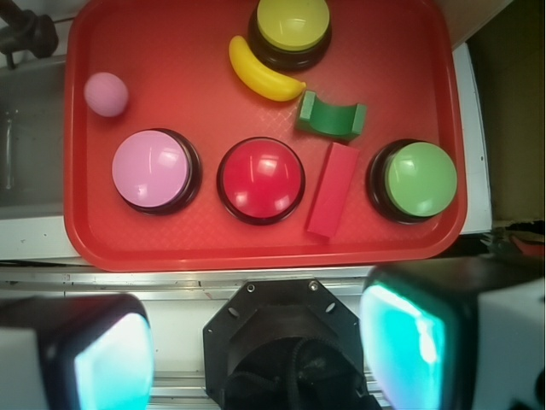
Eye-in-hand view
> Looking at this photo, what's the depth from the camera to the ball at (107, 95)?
10.4 inches
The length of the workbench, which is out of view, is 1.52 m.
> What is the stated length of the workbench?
1.52 m
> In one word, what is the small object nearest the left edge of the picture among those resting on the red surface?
Ball
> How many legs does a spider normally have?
Eight legs
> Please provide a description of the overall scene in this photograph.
A red tray holds four round push buttons in pink, red, green and yellow, together with a small pink ball, a toy banana, a green arch-shaped block and a red rectangular block. The tray rests beside a grey sink, part of which is visible on the left. Dark gripper parts with glowing blue-green areas appear along the bottom of the picture.
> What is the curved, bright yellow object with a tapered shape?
It is a toy banana.
